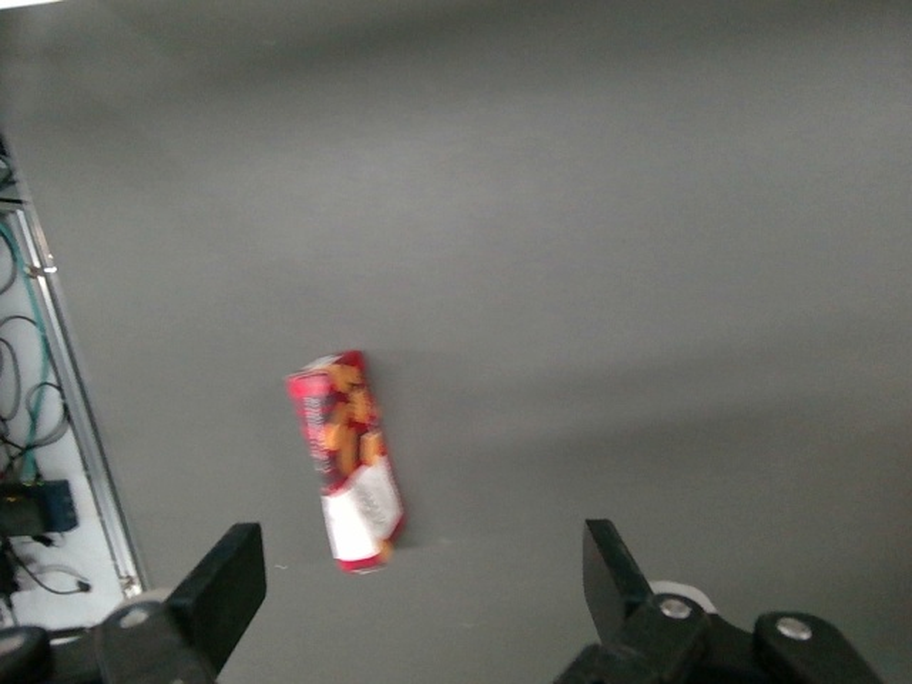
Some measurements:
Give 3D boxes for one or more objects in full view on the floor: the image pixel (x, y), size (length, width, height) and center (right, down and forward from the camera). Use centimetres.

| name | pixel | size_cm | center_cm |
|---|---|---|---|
| red snack box | [334, 402] | [21.2, 5.3, 10.9] | [-11.1, 11.7, 58.9] |

